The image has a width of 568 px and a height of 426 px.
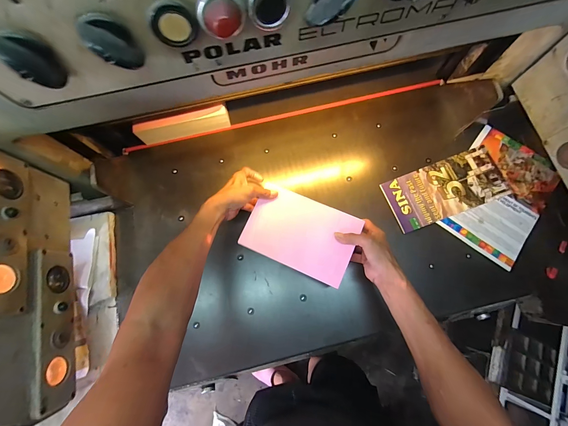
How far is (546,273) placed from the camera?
1.806 feet

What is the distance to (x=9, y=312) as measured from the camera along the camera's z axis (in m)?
0.341

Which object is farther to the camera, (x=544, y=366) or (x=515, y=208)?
(x=544, y=366)

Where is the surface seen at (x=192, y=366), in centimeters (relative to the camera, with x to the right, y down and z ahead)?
(-18.4, 31.0, 51.3)

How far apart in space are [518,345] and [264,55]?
1.704 meters

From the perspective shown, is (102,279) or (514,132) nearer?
(102,279)

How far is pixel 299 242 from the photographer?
0.512 meters

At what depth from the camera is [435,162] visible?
0.619 metres

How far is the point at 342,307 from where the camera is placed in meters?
0.546

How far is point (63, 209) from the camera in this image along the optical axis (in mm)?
478

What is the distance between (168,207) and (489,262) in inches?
28.97

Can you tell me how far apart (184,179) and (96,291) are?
11.85 inches

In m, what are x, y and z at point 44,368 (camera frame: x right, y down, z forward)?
(-0.344, 0.223, 0.367)

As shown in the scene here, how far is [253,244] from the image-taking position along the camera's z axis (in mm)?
513

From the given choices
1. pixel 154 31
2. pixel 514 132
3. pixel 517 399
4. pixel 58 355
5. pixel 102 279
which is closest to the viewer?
pixel 154 31

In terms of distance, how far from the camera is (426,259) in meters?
0.558

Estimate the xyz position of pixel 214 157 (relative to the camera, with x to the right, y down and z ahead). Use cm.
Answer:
(-17.0, -13.5, 62.8)

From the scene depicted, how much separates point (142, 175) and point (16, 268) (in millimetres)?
315

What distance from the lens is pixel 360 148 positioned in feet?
2.065

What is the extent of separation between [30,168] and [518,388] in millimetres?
1914

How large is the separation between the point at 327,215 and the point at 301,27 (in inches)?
13.14

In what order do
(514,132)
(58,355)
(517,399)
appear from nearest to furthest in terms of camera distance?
1. (58,355)
2. (514,132)
3. (517,399)

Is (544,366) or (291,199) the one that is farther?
(544,366)
